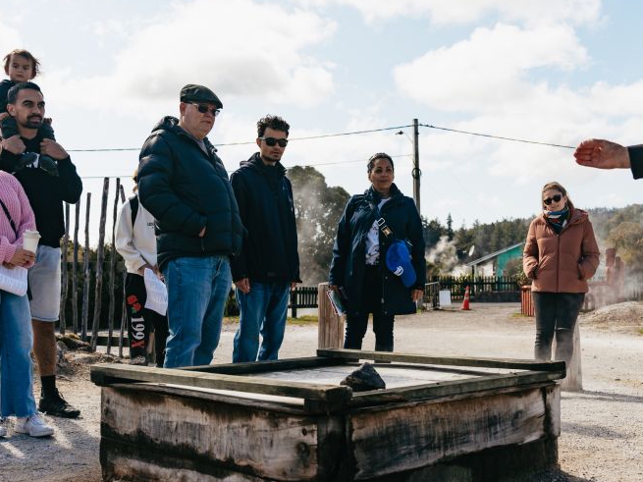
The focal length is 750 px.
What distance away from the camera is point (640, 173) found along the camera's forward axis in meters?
3.34

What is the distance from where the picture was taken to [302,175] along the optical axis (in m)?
44.1

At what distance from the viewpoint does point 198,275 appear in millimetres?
4526

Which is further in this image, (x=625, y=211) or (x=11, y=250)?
(x=625, y=211)

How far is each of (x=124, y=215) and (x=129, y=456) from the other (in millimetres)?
2808

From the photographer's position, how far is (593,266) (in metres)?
6.39

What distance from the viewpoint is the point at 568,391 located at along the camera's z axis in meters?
6.96

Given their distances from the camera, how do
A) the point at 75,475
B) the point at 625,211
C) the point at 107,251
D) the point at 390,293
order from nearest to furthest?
the point at 75,475 → the point at 390,293 → the point at 107,251 → the point at 625,211

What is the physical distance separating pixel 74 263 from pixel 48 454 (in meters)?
5.49

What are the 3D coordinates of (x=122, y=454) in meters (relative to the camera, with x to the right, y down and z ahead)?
(-0.94, 1.01, 3.57)

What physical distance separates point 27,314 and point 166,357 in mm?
1106

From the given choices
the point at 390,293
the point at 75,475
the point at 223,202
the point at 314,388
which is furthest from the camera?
the point at 390,293

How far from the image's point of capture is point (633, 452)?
4.25 meters

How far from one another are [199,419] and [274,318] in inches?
92.5

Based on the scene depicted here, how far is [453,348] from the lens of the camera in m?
12.1

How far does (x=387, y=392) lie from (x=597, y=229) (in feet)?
182

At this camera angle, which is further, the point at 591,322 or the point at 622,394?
the point at 591,322

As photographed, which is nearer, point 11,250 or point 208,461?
point 208,461

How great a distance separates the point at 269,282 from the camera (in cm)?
532

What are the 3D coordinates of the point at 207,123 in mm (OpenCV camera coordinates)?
(-726, -753, 4828)

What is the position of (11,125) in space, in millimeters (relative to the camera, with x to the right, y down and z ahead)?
(-2196, -820, 5417)

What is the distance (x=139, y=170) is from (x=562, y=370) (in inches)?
107

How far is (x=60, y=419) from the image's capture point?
5.47 meters
